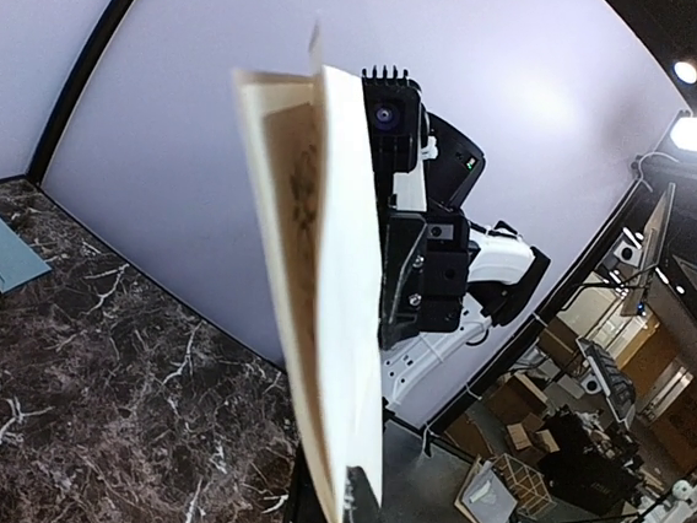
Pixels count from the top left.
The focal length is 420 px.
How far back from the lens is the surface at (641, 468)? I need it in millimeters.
Relative to the camera, the surface at (641, 468) sits at a depth of 2943 millimeters.
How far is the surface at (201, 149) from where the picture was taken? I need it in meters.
In this image, the depth of the surface at (201, 149) is roughly 0.707 meters.
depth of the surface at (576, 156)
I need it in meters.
In this image, the depth of the surface at (576, 156) is roughly 0.683 meters.
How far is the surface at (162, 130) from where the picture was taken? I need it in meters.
The distance between the lens and the surface at (162, 130) is 0.698 meters.
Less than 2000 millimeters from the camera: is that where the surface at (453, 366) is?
yes
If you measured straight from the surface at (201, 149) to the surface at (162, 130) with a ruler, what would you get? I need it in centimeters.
The Euclidean distance from the surface at (201, 149) to the surface at (162, 130) measures 8.8 centimeters.
